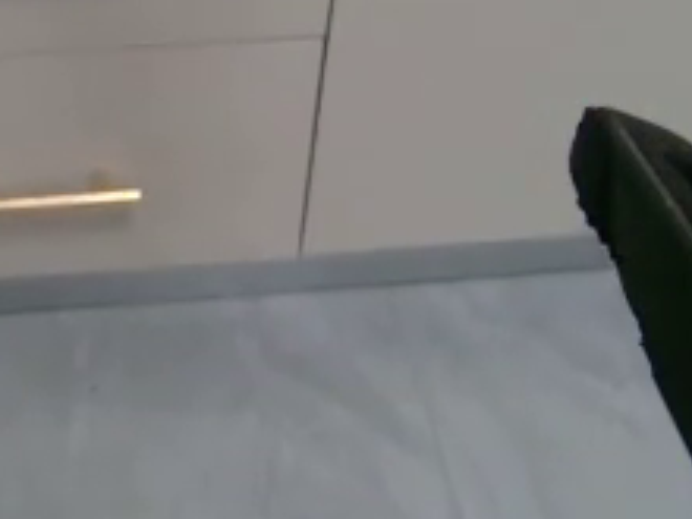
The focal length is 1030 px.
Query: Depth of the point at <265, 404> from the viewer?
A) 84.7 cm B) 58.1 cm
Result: A
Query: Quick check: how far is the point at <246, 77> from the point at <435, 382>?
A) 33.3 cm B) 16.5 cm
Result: A
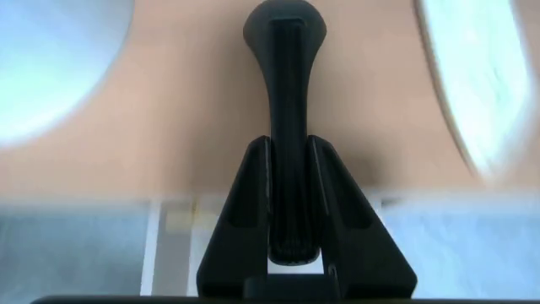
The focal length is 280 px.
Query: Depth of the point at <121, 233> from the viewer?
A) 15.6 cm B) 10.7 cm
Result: A
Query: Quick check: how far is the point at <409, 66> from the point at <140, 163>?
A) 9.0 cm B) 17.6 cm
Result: B
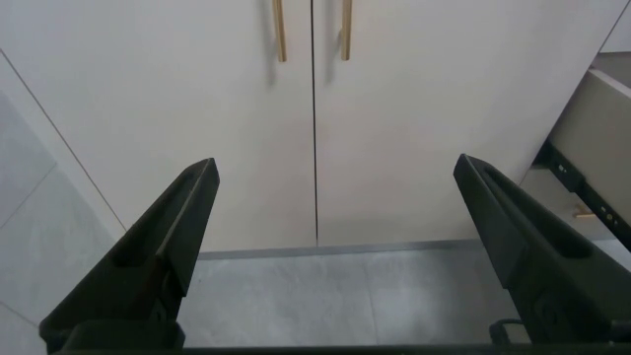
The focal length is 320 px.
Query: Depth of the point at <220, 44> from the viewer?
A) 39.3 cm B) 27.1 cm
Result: A
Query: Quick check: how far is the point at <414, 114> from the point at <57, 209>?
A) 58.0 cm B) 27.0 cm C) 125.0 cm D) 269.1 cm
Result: A
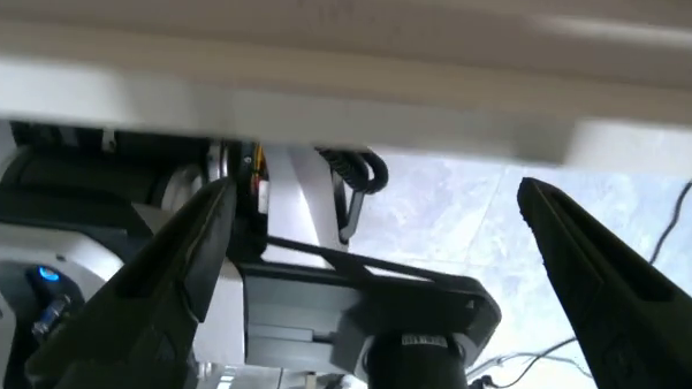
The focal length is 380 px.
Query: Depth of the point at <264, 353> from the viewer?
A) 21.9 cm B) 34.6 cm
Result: B
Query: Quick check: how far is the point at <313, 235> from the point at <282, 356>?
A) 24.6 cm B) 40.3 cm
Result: A
